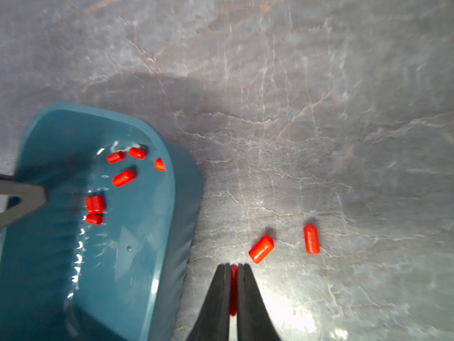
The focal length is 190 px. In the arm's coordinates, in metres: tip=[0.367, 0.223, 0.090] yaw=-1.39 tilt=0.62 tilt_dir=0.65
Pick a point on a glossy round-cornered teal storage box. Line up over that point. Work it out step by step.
Glossy round-cornered teal storage box: at (88, 283)
Spot straight below the gripper: (231, 278)
Offset right in the image: about -0.193 m
Offset up in the image: about -0.063 m
Image right, in the arm's axes = (cos(yaw), sin(yaw)) = (cos(-1.39), sin(-1.39)) = (0.180, -0.984)
Image up, in the arm's axes = (-sin(yaw), cos(yaw)) = (0.984, 0.180)
Move = offset right * image right + offset up * image up = -0.193 * (0.180, -0.984) + (-0.063) * (0.984, 0.180) = (-0.097, 0.179) m
New position = tip + move = (0.367, 0.223) + (-0.097, 0.179) = (0.270, 0.402) m
Distance to move = sqrt((-0.097)^2 + 0.179^2) = 0.204 m
Lined up before the move (within 0.02 m)? 0.204 >= 0.02, so no
